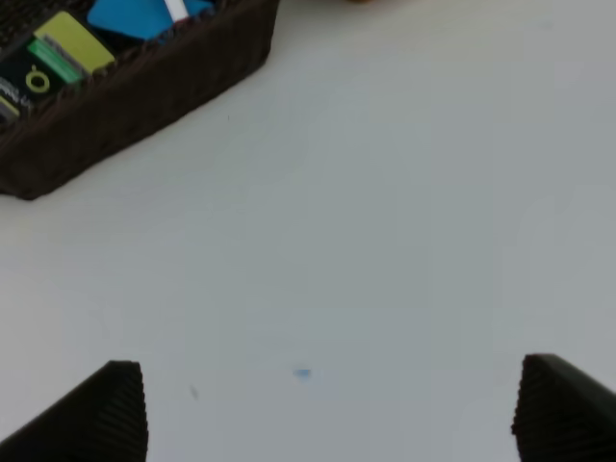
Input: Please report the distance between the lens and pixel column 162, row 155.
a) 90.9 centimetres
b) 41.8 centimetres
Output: b
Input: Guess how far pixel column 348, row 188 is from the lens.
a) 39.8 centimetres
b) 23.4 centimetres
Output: a
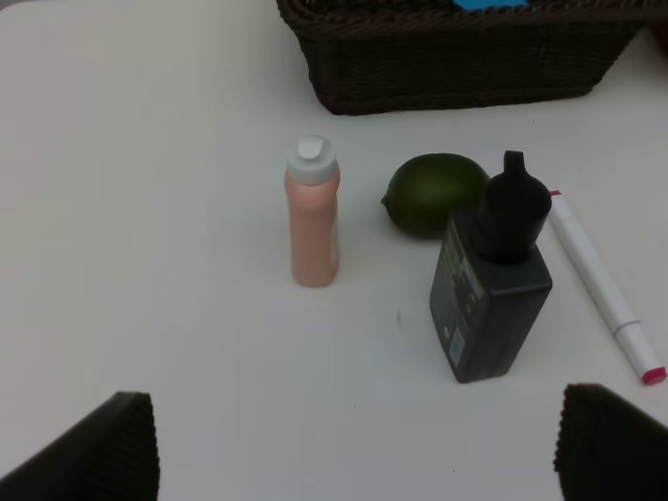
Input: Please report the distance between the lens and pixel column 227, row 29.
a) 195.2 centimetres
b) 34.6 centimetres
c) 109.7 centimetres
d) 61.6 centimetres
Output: d
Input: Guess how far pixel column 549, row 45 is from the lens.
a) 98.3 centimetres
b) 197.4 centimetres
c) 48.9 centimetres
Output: c
